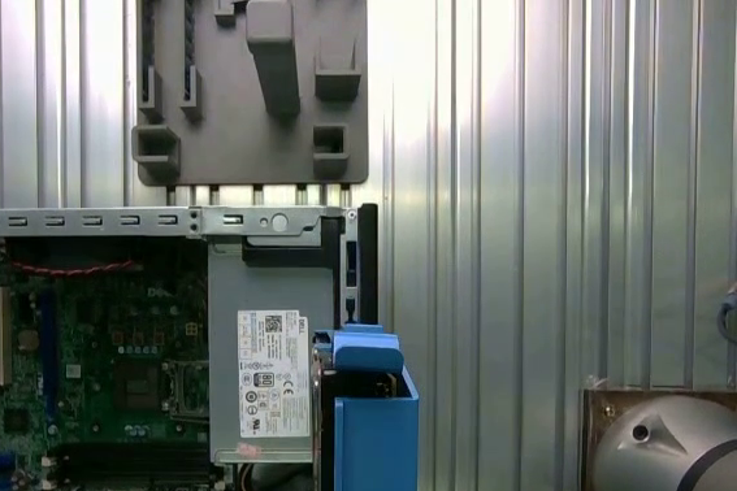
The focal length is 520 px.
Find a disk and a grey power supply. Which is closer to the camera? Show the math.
Disk: pixel (365, 415), depth ~ 12.3 cm
Grey power supply: pixel (273, 372), depth ~ 31.2 cm
Depths: 12.3 < 31.2
Answer: disk
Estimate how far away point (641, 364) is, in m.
0.470
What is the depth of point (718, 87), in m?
0.464
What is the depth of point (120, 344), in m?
0.450
